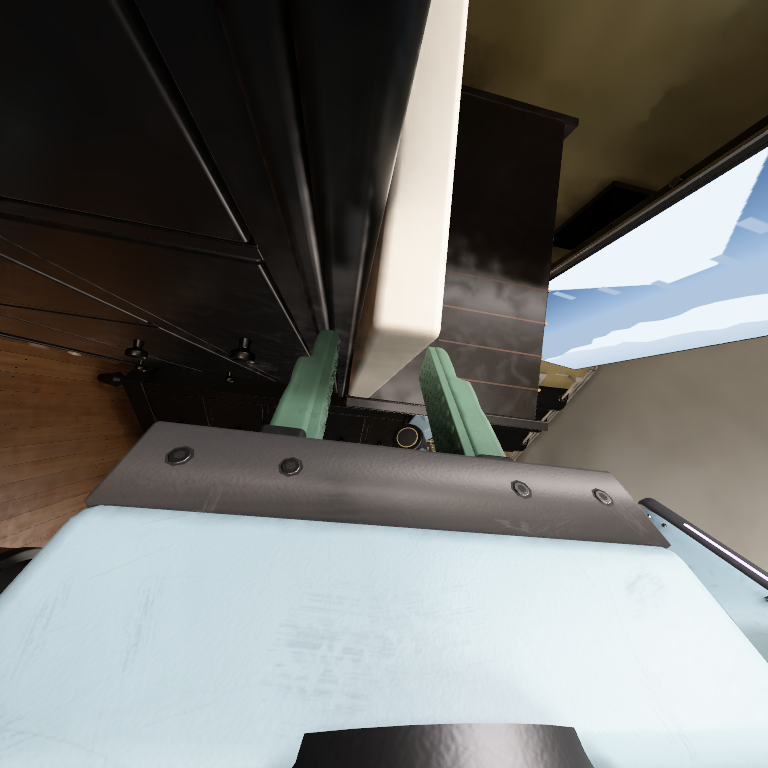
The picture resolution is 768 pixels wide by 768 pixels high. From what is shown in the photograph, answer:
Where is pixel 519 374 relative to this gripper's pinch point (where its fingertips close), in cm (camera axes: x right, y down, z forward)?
(18.0, 0.2, 22.9)

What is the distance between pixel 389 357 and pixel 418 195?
0.168 feet

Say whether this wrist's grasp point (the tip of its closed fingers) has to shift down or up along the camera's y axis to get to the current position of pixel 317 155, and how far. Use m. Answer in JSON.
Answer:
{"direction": "up", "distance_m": 0.038}

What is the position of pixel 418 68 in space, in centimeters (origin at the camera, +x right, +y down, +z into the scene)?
(1.1, -10.0, 9.2)

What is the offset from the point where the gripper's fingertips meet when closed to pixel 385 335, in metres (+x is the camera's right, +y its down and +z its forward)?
(0.002, 0.001, -0.069)

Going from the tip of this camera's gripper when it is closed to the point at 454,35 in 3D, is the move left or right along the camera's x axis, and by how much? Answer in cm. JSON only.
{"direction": "right", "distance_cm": 2.5}

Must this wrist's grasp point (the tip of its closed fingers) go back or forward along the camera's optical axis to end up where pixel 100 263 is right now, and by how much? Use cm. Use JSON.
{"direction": "forward", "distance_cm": 5.2}

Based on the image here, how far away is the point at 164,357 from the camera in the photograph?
2.476ft

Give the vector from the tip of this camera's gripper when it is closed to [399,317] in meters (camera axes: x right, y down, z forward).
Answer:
(0.006, -0.003, -0.073)

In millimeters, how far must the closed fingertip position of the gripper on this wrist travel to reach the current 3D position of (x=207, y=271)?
140

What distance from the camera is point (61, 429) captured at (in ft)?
3.48

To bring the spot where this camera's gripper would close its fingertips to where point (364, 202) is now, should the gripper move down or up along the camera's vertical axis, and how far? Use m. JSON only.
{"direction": "up", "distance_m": 0.035}

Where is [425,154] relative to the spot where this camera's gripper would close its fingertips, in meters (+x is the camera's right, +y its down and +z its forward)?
(0.014, -0.055, -0.064)

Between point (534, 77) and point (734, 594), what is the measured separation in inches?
32.21

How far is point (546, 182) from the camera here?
0.40 m

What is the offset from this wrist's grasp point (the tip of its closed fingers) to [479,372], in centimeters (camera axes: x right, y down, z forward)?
(12.4, 0.0, 22.1)

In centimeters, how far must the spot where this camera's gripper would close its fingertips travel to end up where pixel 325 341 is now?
3.3

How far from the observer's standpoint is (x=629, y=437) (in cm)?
161.4

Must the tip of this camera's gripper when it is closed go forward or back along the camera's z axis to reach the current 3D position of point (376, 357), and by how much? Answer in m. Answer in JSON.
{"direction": "back", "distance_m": 0.043}
